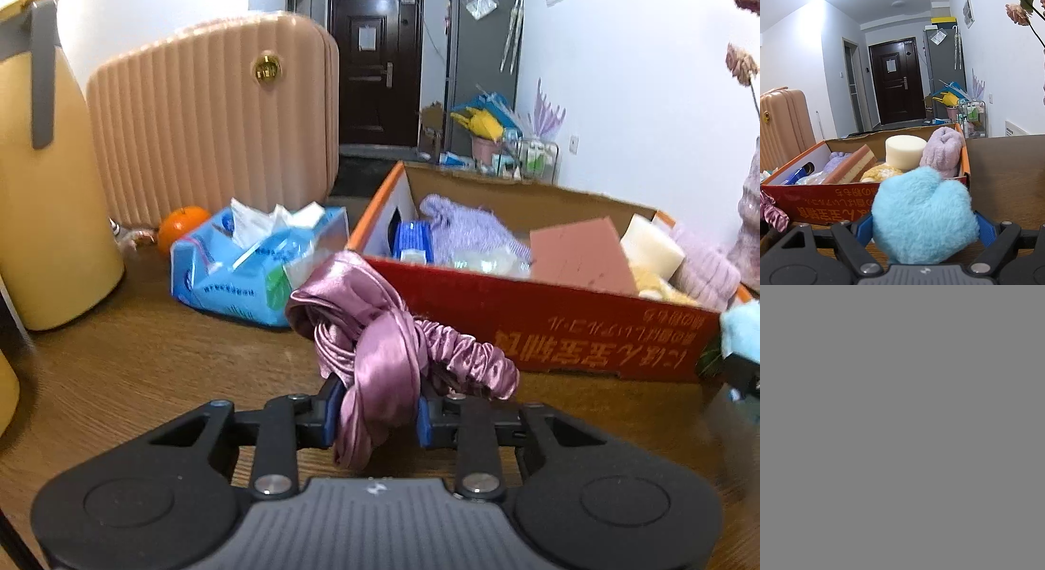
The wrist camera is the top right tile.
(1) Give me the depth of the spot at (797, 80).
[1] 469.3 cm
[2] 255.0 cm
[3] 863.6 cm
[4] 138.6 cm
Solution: 2
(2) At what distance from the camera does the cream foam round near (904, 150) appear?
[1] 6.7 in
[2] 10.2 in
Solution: 2
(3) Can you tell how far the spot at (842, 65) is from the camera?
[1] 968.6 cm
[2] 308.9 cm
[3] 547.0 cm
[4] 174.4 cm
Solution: 2
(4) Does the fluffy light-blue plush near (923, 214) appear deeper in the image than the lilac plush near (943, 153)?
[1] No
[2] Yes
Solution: 1
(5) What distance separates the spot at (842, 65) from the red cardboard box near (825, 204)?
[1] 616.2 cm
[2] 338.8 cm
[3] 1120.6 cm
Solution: 2
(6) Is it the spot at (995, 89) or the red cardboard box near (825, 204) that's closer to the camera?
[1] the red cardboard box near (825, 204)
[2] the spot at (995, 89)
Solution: 1
